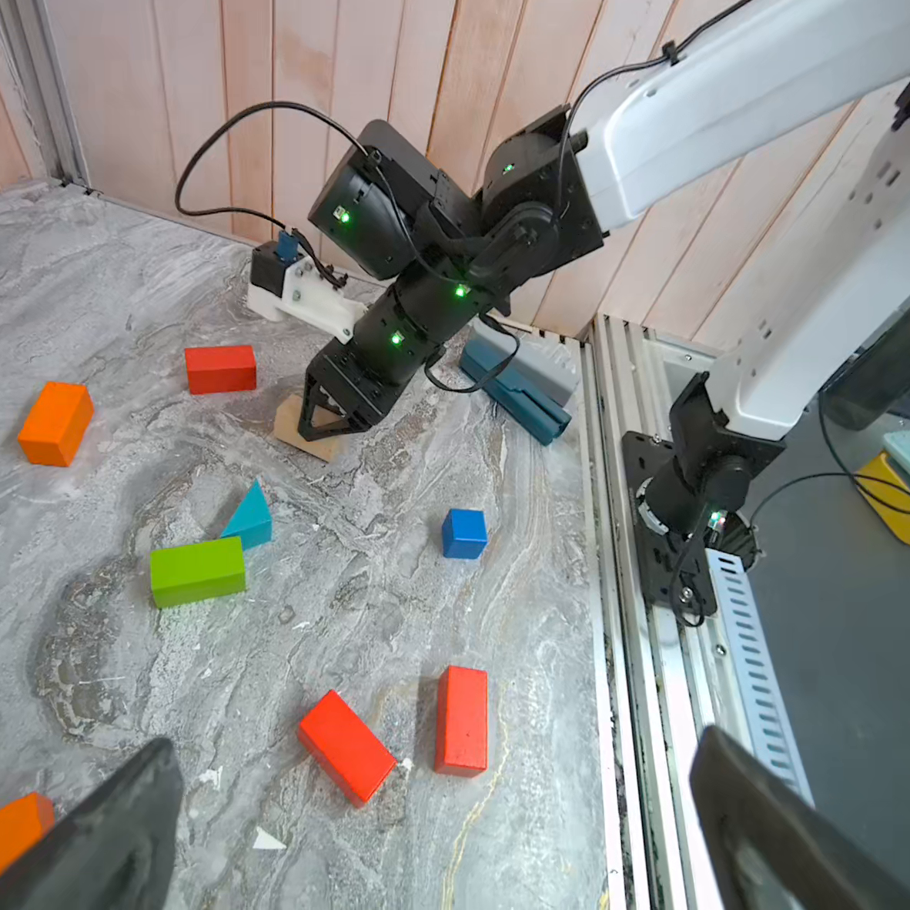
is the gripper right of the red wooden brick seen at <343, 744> yep
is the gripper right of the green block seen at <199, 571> yep
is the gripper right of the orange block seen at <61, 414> yep
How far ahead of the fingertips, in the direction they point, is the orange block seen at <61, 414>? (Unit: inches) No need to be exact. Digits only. 12
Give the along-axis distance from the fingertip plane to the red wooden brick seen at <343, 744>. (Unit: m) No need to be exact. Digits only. 0.15
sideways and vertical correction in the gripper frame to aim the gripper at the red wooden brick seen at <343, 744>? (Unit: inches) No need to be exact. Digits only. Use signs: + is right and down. [-2, 8]
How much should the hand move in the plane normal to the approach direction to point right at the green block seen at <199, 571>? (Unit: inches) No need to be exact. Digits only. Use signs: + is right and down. [-6, 5]
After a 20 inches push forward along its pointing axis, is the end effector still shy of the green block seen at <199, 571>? nope
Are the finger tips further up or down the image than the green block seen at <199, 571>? down
